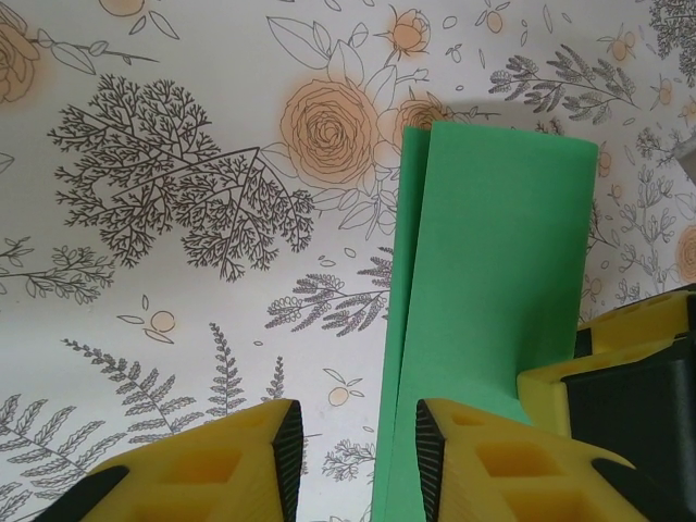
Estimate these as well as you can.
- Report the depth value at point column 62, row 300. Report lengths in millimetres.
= 128
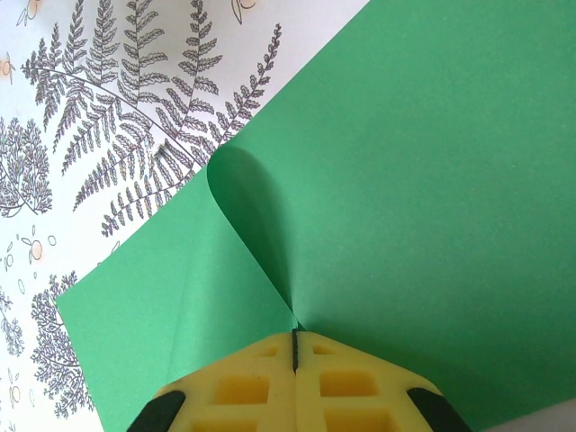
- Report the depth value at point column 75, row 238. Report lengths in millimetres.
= 147
